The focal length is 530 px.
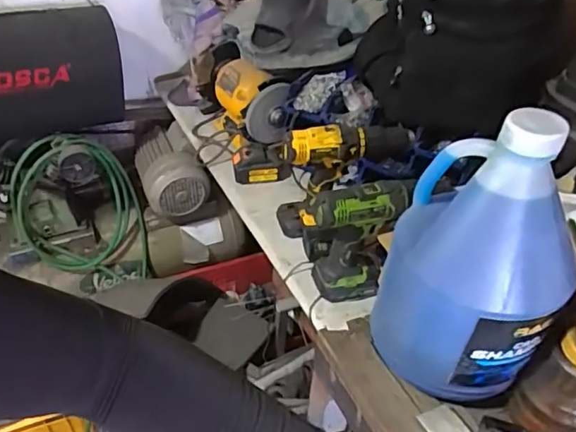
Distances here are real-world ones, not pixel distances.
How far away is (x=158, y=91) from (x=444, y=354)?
1502mm

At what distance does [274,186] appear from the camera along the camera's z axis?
133.3 cm

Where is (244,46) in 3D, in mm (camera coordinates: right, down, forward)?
(-122, -446, 1403)

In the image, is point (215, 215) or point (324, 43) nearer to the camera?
point (324, 43)

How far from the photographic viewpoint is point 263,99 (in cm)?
129.9

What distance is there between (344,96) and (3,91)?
858 mm

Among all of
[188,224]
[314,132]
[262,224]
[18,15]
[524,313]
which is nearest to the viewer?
[524,313]

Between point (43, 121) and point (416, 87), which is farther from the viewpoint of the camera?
point (43, 121)

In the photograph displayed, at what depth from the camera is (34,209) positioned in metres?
1.43

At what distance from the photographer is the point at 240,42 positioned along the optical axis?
55.18 inches

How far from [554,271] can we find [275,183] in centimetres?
91.0

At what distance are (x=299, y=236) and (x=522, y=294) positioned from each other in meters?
0.69

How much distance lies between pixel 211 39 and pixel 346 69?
16.30 inches

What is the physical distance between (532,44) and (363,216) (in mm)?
456

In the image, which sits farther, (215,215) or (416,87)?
(215,215)

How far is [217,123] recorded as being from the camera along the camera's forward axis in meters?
1.50

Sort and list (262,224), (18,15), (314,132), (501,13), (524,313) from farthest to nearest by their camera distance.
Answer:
(18,15)
(262,224)
(501,13)
(314,132)
(524,313)

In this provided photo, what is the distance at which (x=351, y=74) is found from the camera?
48.78 inches

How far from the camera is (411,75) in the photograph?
43.57 inches

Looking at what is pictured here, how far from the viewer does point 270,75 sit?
4.254 ft

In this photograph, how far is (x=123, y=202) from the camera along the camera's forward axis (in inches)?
64.81

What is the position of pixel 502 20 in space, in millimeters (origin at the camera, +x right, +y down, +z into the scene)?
(371, -350, 1048)

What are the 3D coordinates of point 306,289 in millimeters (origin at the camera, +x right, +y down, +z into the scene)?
(28, 148, 1091)
